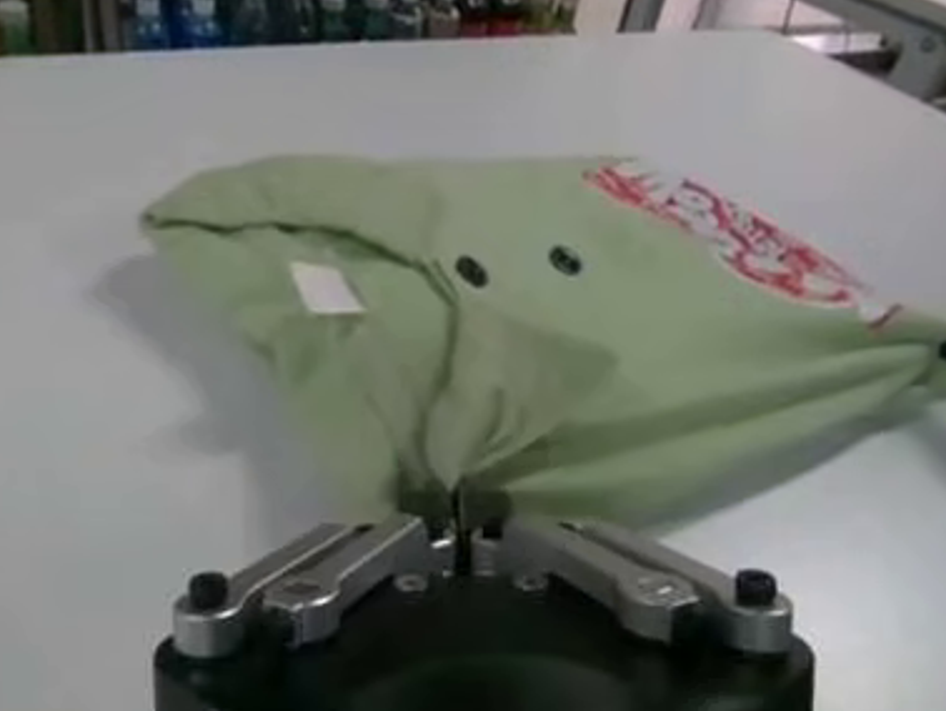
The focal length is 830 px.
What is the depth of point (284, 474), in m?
0.274
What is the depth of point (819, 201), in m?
0.509
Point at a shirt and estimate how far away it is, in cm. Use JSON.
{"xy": [656, 384], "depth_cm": 30.5}
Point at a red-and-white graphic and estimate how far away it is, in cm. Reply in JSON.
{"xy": [757, 249], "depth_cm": 39.9}
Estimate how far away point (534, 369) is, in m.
0.275
